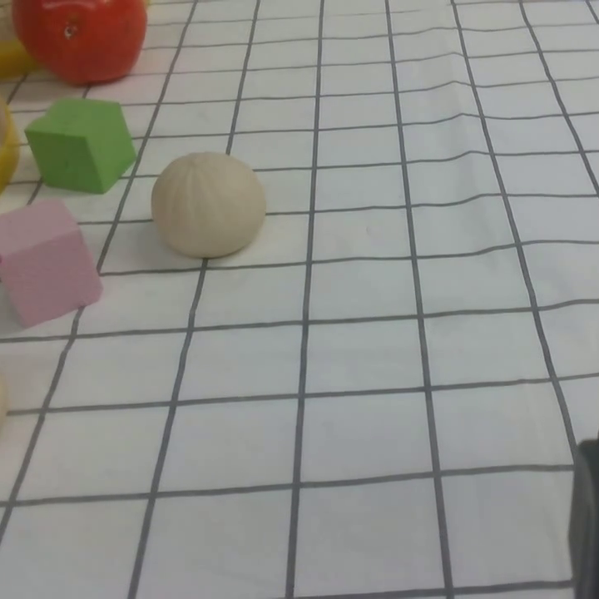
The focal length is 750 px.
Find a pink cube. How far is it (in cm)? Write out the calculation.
Pixel: (42, 261)
Opposite edges: (21, 208), (65, 313)
Span in pixels = sqrt((65 - 21)^2 + (313 - 208)^2) = 114 px
Actual span: about 4.7 cm
Depth = focal length * actual span / span in pixels = 750 * 4.7 / 114 = 30.9 cm
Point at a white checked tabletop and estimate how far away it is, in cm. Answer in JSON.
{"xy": [586, 165], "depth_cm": 39.1}
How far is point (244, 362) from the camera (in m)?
0.30
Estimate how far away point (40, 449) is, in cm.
27.3
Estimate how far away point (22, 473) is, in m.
0.27
